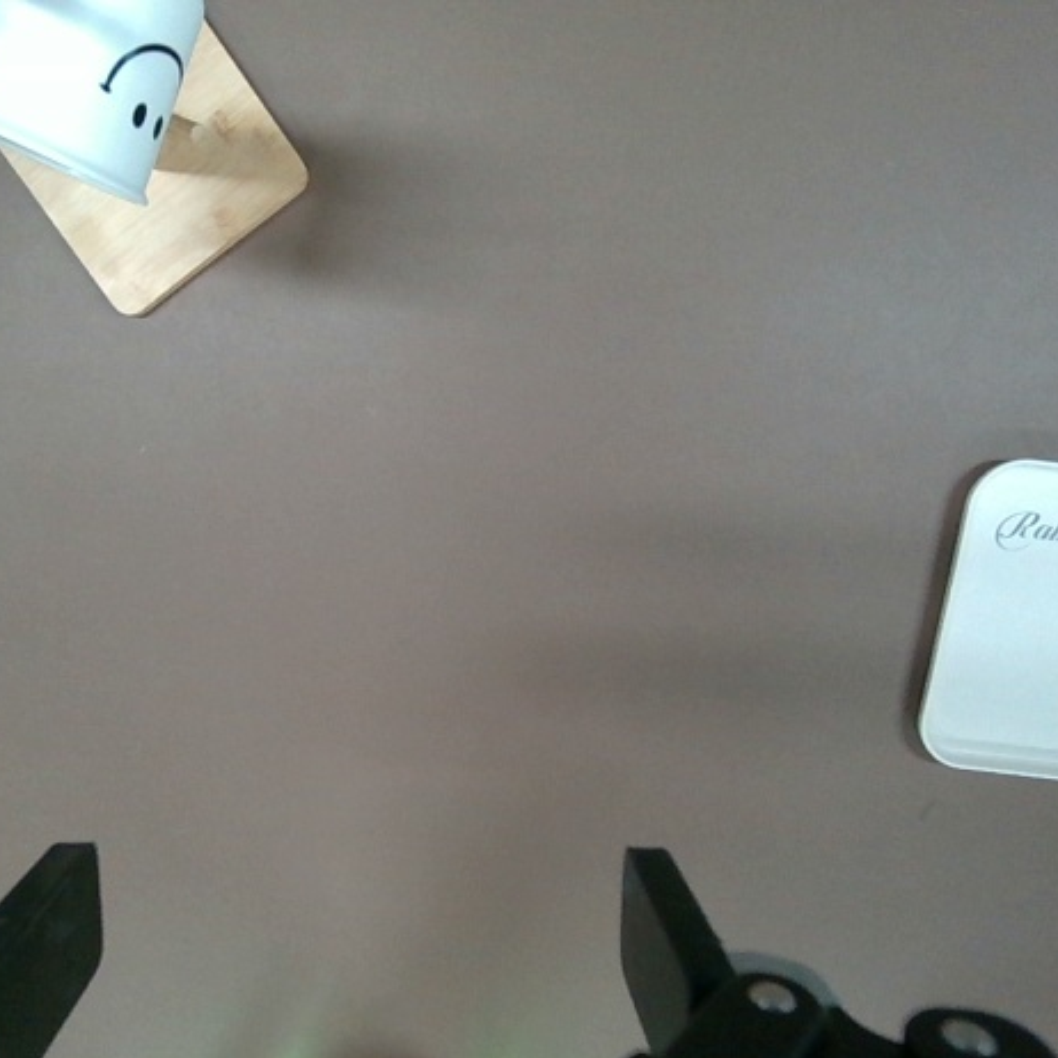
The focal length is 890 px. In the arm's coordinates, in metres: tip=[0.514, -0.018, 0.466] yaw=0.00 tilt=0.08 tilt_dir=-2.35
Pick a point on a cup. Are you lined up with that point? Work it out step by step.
Cup: at (72, 81)
Going straight down, the gripper lands at: (440, 550)
Gap right in the picture: about -0.119 m
Gap up in the picture: about 0.213 m
Picture right, in the arm's axes = (cos(yaw), sin(yaw)) = (cos(0.00), sin(0.00)) = (1.000, 0.000)
Picture up, in the arm's axes = (-sin(yaw), cos(yaw)) = (0.000, 1.000)
Move = gap right * picture right + gap up * picture up = -0.119 * (1.000, 0.000) + 0.213 * (0.000, 1.000) = (-0.119, 0.213) m
Goal = tip + move = (0.514, -0.018) + (-0.119, 0.213) = (0.395, 0.195) m
Length of the move = sqrt((-0.119)^2 + 0.213^2) = 0.244 m
Lined up (within 0.02 m)? 0.244 >= 0.02, so no
